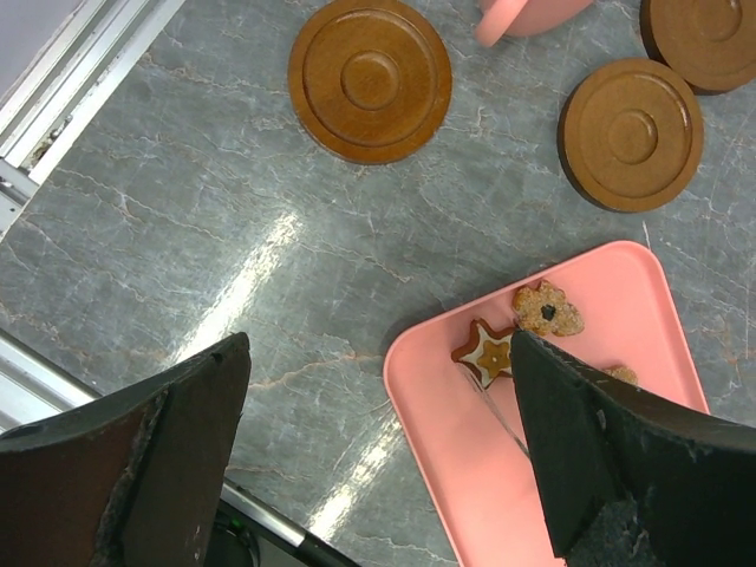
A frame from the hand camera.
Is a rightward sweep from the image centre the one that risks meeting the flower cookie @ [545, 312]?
yes

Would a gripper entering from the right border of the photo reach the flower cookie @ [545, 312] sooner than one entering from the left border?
yes

